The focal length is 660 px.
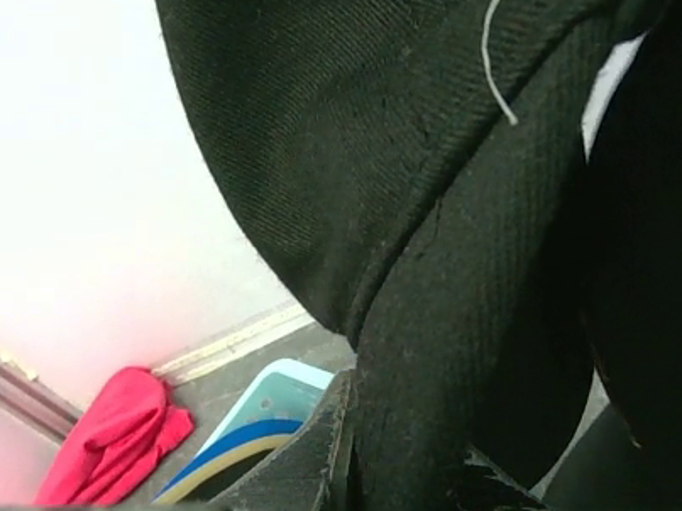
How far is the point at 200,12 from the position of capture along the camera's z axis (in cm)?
11.2

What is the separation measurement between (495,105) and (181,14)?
60 mm

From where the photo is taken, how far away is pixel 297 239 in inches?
4.80

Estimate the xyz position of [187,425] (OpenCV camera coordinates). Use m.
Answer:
(-0.133, 0.149, 0.577)

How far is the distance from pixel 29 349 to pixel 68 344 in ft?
0.145

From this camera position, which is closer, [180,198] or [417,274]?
[417,274]

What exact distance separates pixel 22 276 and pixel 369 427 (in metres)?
0.611

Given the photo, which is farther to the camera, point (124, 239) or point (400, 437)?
point (124, 239)

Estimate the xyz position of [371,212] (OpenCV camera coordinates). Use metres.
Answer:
(0.005, -0.006, 0.100)

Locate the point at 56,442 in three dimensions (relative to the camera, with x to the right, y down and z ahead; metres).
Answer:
(-0.309, 0.204, 0.727)

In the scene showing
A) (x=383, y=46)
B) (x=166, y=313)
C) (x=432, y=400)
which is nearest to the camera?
(x=432, y=400)

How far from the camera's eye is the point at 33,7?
1.517 ft

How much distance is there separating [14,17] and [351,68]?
44.5 centimetres

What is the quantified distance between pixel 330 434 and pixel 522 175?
50mm

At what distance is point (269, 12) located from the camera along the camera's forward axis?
108mm

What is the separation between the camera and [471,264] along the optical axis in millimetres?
78

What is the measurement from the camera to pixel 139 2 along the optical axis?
452mm

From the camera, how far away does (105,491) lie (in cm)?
56.0

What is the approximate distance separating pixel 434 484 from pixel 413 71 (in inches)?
2.16

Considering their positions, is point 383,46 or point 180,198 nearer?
point 383,46

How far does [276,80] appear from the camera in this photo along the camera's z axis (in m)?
0.113

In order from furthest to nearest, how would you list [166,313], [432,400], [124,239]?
[166,313] → [124,239] → [432,400]

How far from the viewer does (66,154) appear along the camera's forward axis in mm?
532
